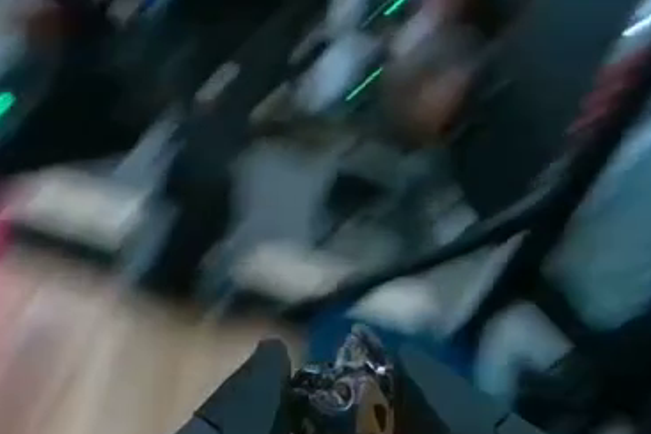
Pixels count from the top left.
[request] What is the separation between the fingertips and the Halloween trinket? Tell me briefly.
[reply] Distance from the fingertips to the Halloween trinket: 1.7 cm.
